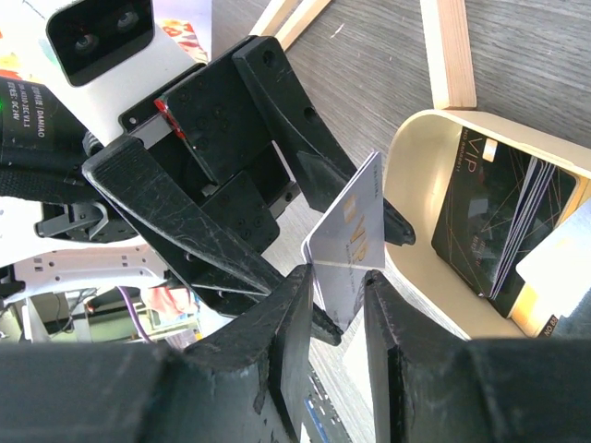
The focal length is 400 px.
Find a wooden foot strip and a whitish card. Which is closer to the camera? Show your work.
Wooden foot strip: at (448, 55), depth ≈ 21.8 cm
Whitish card: at (568, 249), depth ≈ 17.5 cm
Depths: 17.5 < 21.8
Answer: whitish card
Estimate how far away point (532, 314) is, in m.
0.20
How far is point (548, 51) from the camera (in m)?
0.19
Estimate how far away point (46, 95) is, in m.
0.20
